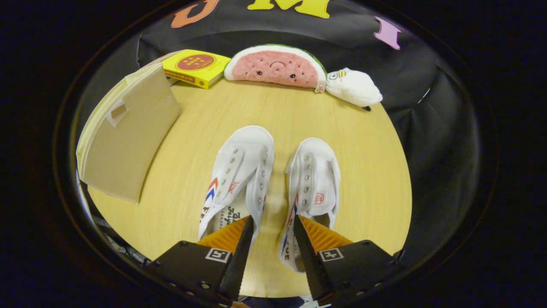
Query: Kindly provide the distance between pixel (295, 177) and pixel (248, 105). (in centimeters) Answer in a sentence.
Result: In the real scene, pixel (295, 177) and pixel (248, 105) are separated by 24.0 centimeters, point to point.
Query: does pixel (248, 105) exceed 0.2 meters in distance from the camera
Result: yes
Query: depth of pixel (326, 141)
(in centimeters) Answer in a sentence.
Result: Looking through the camera, pixel (326, 141) is about 28.8 centimeters away.
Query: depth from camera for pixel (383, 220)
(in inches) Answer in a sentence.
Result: The z-distance from the camera to pixel (383, 220) is 7.8 inches.
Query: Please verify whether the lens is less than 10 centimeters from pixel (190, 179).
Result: no
